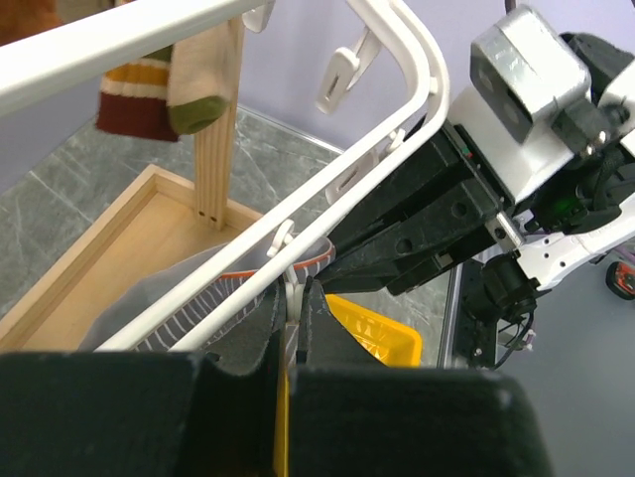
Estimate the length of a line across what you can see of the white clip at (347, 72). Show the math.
True size ≈ 1.8 cm
Edge pixels: (330, 59), (358, 80)
Size in the image = √((358 - 330)² + (80 - 59)²) = 35 px
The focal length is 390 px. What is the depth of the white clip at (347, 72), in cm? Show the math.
Distance from the camera = focal length × true size / size in the image = 390 × 1.8 / 35 = 20.1 cm
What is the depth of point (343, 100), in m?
0.780
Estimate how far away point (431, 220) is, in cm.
19.0
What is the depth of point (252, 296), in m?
0.133
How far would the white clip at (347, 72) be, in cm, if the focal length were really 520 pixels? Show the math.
Distance from the camera = focal length × true size / size in the image = 520 × 1.8 / 35 = 26.7 cm
